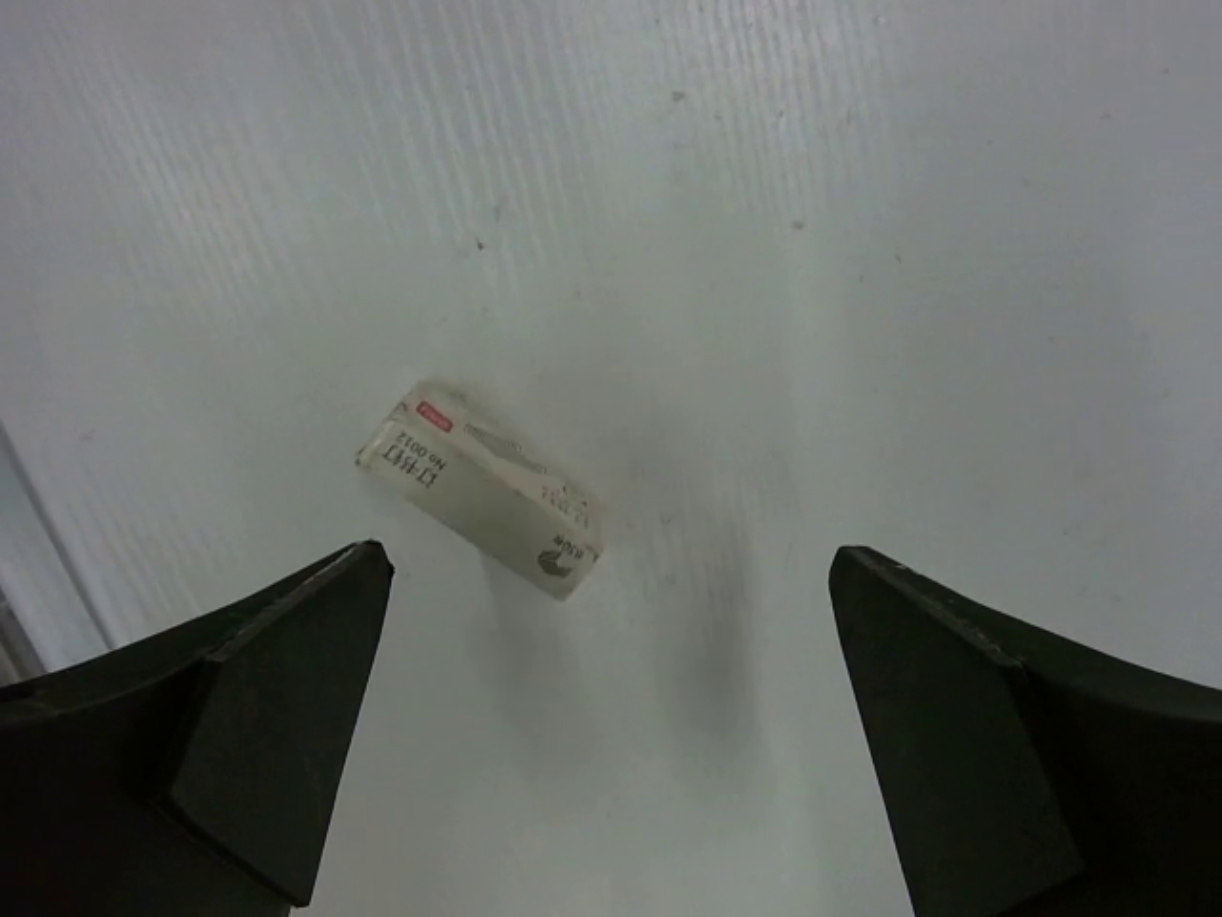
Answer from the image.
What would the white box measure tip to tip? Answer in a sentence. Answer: Measured along its longest side, the white box is about 52 millimeters.
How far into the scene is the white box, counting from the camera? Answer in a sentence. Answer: Along the camera's viewing axis, the white box is 155 millimeters out.
